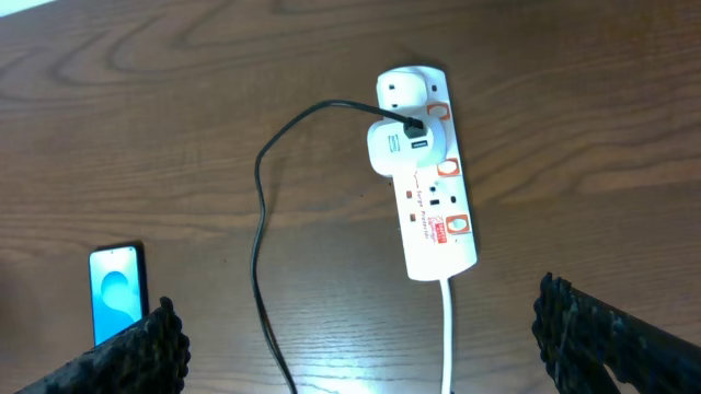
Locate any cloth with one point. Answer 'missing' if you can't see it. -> missing
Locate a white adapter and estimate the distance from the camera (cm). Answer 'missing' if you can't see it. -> 400,142, 31 centimetres
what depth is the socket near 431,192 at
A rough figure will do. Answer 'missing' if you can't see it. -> 33 centimetres.
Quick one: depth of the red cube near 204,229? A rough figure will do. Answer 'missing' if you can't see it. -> missing
